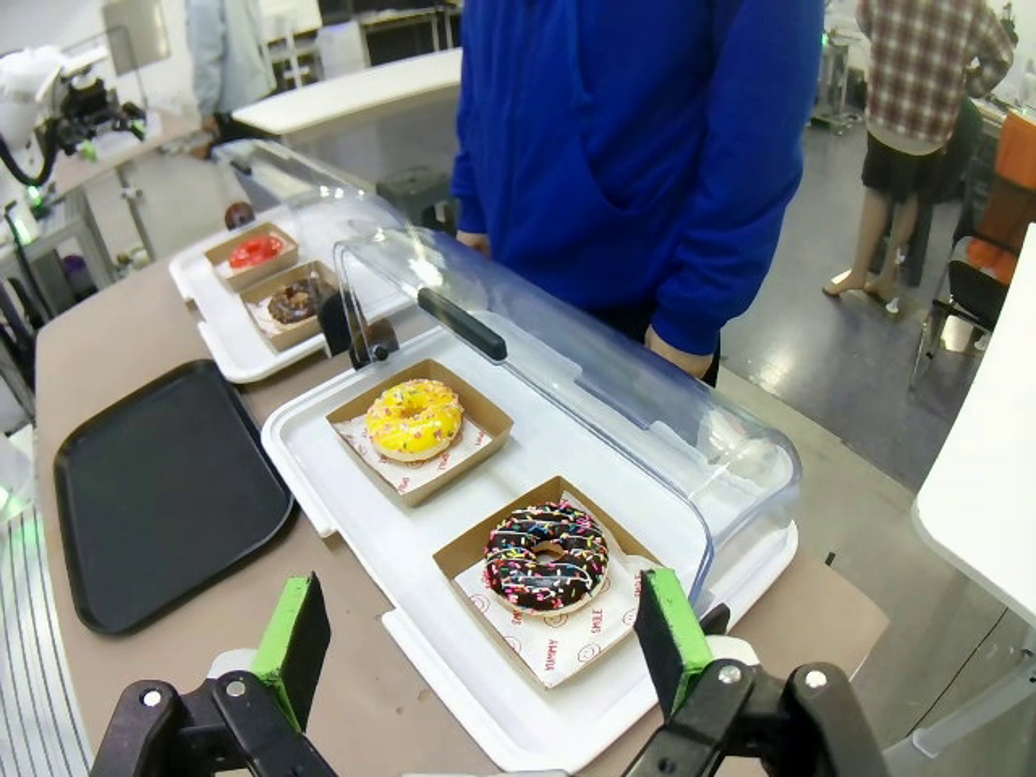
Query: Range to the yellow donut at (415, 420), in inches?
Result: ~21.6 inches
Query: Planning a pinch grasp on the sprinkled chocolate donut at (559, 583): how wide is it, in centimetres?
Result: ~9.3 centimetres
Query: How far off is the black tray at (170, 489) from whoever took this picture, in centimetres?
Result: ~54.2 centimetres
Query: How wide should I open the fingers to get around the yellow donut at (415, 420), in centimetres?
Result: ~9.2 centimetres
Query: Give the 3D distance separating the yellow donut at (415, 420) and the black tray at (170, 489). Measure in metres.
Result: ~0.282 metres
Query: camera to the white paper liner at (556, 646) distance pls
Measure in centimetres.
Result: ~40.4 centimetres
